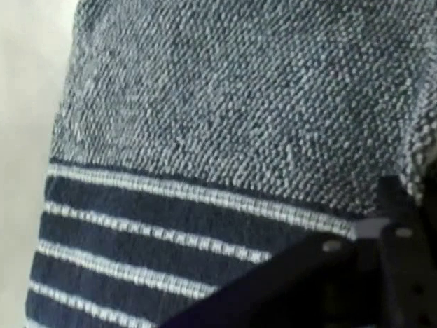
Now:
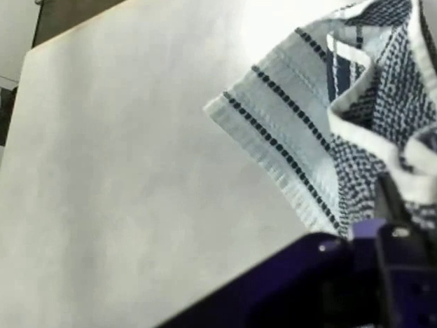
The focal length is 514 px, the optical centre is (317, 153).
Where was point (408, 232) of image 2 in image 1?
on the gripper
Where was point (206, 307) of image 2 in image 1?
on the gripper
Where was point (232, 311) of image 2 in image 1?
on the gripper
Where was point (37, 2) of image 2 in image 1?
out of view
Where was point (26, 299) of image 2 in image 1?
out of view
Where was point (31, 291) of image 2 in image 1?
out of view
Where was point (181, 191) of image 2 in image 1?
out of view
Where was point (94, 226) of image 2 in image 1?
out of view
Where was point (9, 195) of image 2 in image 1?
out of view
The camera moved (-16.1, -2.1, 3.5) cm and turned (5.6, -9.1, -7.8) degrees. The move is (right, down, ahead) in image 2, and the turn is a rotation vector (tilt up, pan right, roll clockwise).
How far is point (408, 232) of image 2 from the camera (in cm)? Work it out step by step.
Match in image 1: it moves with the camera, so can't triangulate
Estimated depth ≈ 12.7 cm
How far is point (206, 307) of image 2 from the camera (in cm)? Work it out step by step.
Match in image 1: it moves with the camera, so can't triangulate
Estimated depth ≈ 9.8 cm
